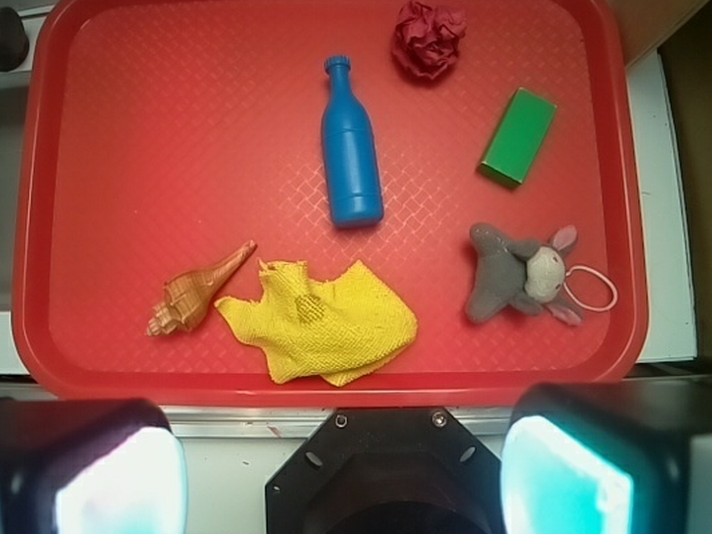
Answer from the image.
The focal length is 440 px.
**Tell me how far into the scene the point at x=28, y=273 sits, measured from the camera.**
About 27.8cm.

**How distant is the gray animal seen at x=511, y=276 from the point at x=387, y=232?**
About 8.3cm.

**quick q: the green block under 40cm from the cam?**
Yep.

